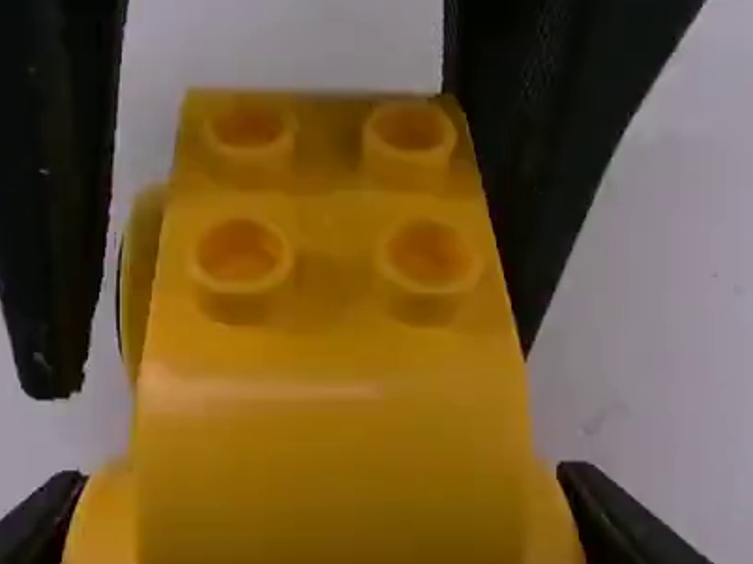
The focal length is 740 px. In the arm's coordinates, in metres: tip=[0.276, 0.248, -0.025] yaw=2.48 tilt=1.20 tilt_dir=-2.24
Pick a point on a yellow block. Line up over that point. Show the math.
Yellow block: pixel (330, 446)
Going straight down, the gripper lands at: (331, 510)
Error right in the image ≈ -0.001 m
Error up in the image ≈ -0.011 m (measured parallel to the ground, though from here the point appears above the landing spot)
Image right, in the arm's axes = (cos(yaw), sin(yaw)) = (cos(2.48), sin(2.48)) = (-0.789, 0.614)
Image up, in the arm's axes = (-sin(yaw), cos(yaw)) = (-0.614, -0.789)
Move = error right · image right + error up · image up = -0.001 · (-0.789, 0.614) + (-0.011) · (-0.614, -0.789) = (0.008, 0.008) m
Target = tip + move = (0.276, 0.248) + (0.008, 0.008) = (0.284, 0.256) m
Distance to move = √(0.008² + 0.008²) = 0.011 m
Lined up before the move (within 0.02 m)? 0.011 < 0.02, so yes
